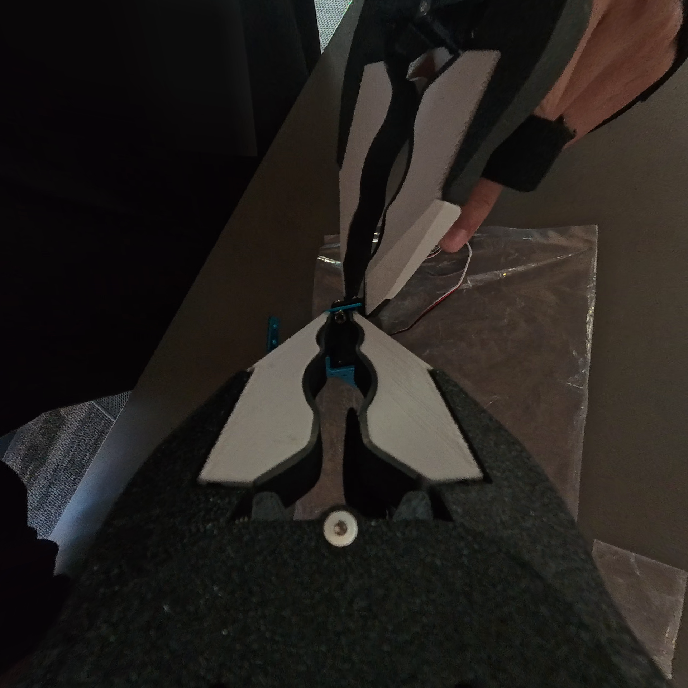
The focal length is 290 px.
[INFO] point column 558, row 404 distance from viewpoint: 171 mm
[INFO] distance camera to point column 639, row 1: 92 mm
[INFO] camera depth of point column 441, row 471: 65 mm
[INFO] point column 583, row 257 range from camera: 175 mm
[INFO] point column 294, row 537 depth estimate: 50 mm
